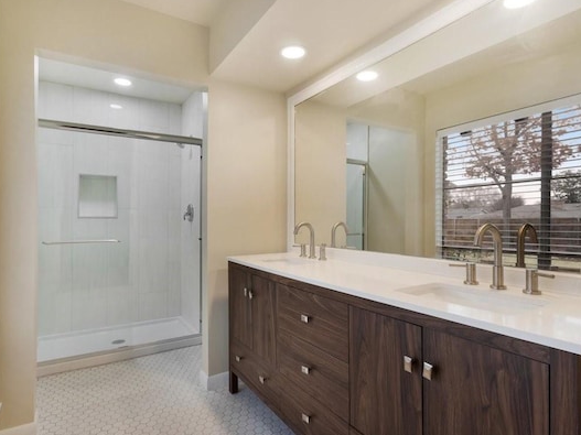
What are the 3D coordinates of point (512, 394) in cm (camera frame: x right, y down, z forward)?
(54, 44, 84)

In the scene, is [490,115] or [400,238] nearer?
[490,115]

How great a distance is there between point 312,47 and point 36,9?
1503 mm

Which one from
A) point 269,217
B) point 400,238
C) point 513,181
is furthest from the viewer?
point 269,217

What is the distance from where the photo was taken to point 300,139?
251 cm

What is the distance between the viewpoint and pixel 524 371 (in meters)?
0.82

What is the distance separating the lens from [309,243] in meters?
2.45

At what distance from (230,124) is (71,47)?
1.01 m

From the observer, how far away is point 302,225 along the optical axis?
2214mm

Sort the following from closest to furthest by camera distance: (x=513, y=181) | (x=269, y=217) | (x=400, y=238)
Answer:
(x=513, y=181) < (x=400, y=238) < (x=269, y=217)

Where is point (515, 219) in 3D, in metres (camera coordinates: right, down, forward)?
(0.87, 0.01, 1.34)

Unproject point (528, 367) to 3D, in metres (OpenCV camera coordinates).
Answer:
(0.56, 0.35, 0.81)

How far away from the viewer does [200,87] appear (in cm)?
229

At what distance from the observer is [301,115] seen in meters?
2.50

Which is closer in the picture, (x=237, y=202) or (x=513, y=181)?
(x=513, y=181)

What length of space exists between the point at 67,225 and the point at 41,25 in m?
1.90

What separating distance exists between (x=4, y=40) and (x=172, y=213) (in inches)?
81.9

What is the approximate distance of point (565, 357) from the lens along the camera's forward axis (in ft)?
2.48

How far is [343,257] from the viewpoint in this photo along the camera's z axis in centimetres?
215

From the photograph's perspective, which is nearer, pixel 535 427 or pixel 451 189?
pixel 535 427

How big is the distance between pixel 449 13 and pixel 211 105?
1.47 metres

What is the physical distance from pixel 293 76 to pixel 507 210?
1578mm

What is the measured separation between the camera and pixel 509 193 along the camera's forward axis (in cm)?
137
